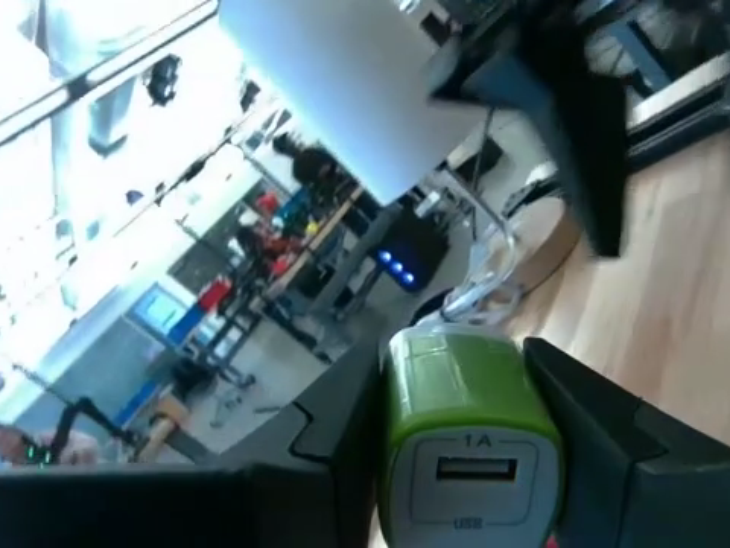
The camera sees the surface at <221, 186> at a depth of 451.9 cm.
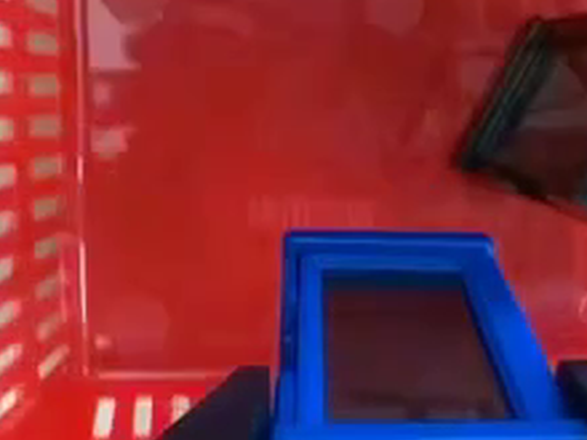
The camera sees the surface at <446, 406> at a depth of 9.6 cm.
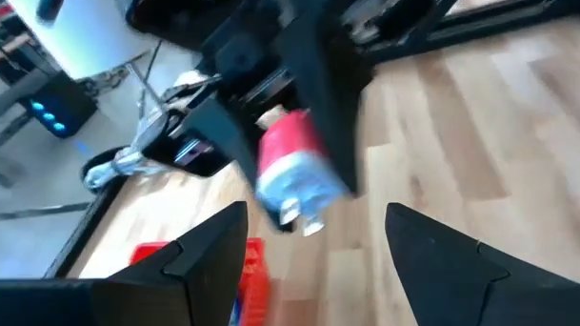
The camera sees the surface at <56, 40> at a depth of 38.7 cm.
